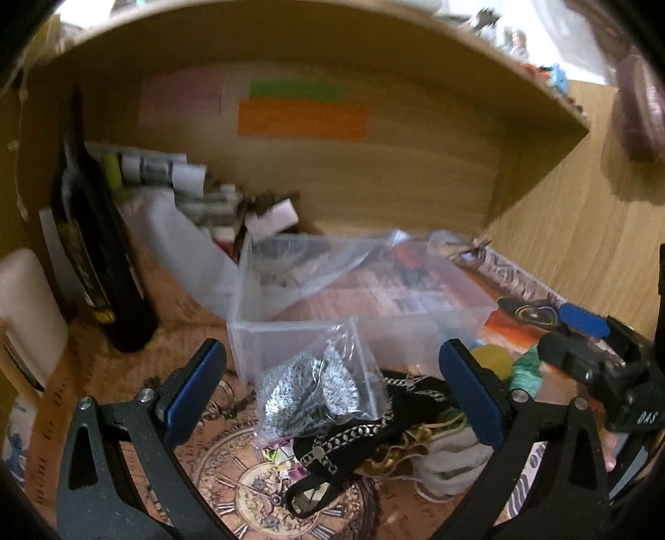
Am I right that the surface at (206, 236) is closer to the camera than the surface at (375, 289), or not?

yes

What is the distance between the camera and the surface at (358, 455) in millimetres?

115

Find the depth of the surface at (248, 419). Give it in millimetres.

176

